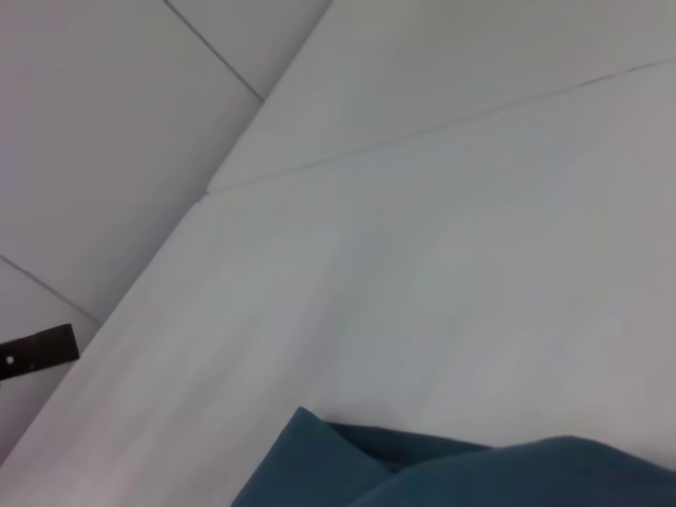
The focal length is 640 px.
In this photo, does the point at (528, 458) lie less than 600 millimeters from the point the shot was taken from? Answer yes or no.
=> yes
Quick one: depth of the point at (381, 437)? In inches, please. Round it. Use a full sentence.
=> From the viewpoint of this photo, the point at (381, 437) is 13 inches away.
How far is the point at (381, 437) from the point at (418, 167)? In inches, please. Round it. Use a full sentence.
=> As the crow flies, the point at (381, 437) to the point at (418, 167) is 9 inches.
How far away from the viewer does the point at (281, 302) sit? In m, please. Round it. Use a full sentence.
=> The camera is separated from the point at (281, 302) by 0.50 meters.
